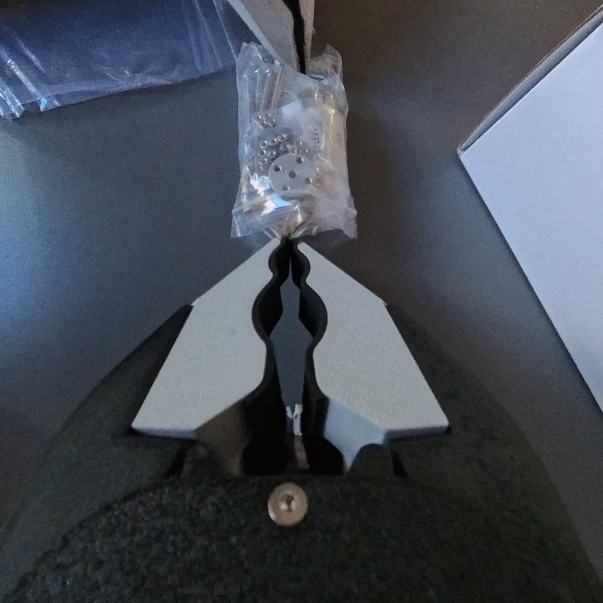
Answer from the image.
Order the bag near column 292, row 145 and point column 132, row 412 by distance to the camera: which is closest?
Point column 132, row 412, by the look of it.
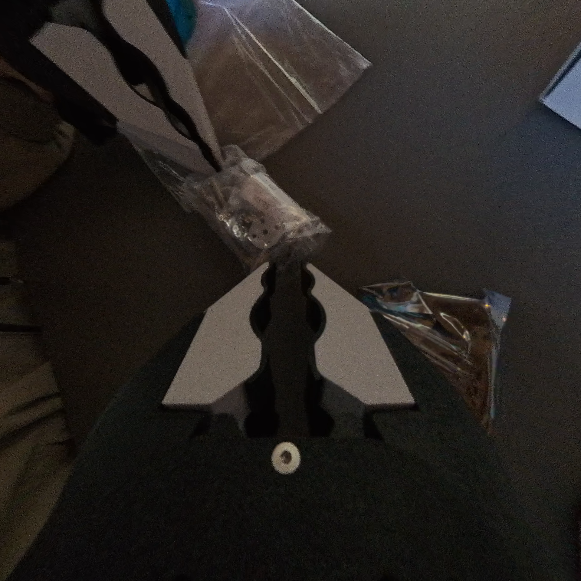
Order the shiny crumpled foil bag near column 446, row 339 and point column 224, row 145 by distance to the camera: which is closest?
The shiny crumpled foil bag near column 446, row 339, by the look of it.
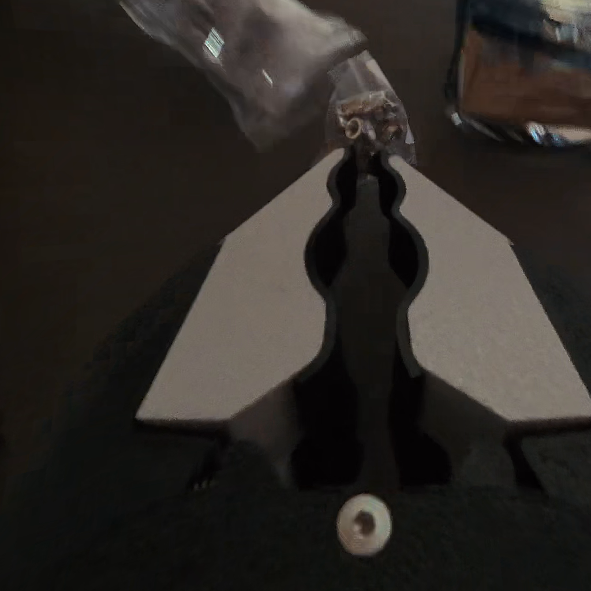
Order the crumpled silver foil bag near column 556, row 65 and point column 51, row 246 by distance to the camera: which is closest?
The crumpled silver foil bag near column 556, row 65, by the look of it.
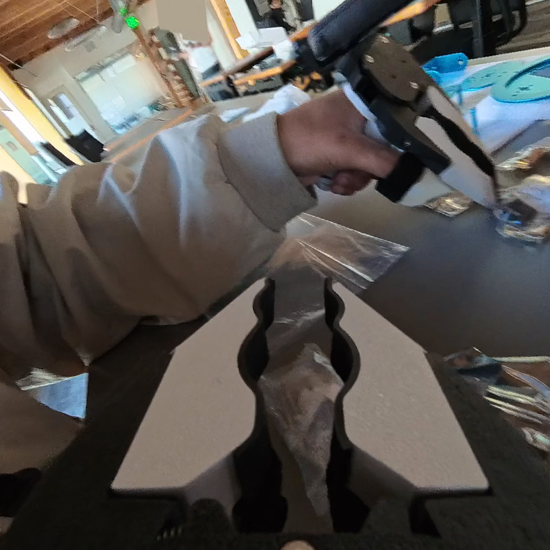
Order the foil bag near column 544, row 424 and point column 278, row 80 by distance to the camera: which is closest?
The foil bag near column 544, row 424, by the look of it.
